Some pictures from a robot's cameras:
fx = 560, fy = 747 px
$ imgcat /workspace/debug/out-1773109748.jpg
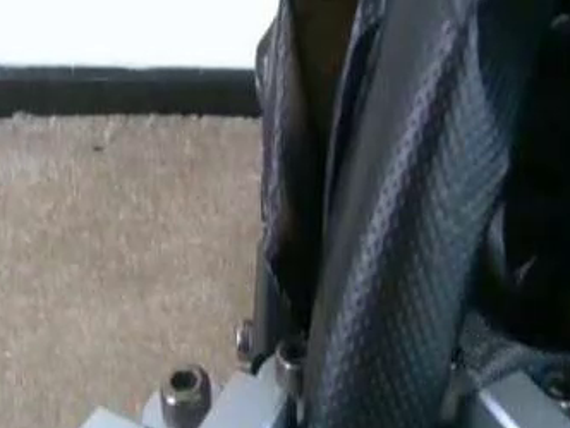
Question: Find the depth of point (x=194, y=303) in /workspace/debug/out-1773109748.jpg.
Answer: Approx. 52.5 cm

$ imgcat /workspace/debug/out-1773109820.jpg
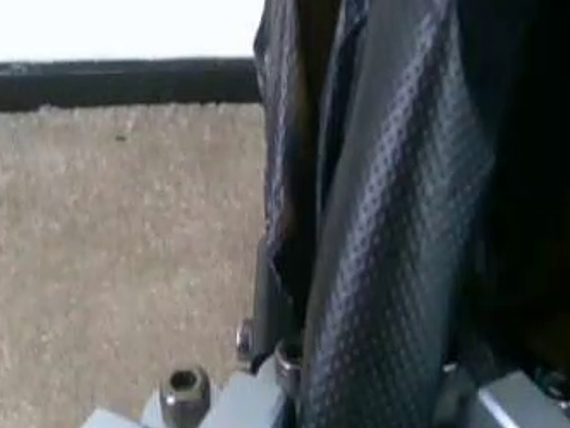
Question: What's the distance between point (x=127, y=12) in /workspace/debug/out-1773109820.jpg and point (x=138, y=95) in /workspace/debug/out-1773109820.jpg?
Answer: Approx. 8.9 cm

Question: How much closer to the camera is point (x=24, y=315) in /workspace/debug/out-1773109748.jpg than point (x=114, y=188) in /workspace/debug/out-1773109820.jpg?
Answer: 7.4 cm

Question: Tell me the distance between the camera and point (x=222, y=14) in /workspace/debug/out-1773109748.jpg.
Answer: Approx. 50.8 cm

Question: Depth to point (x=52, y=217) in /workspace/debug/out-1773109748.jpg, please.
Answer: Approx. 52.3 cm

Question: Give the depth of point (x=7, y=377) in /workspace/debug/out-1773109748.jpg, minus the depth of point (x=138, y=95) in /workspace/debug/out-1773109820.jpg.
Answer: -11.8 cm

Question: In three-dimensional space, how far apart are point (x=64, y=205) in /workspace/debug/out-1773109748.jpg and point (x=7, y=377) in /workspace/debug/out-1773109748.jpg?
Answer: Approx. 12.9 cm

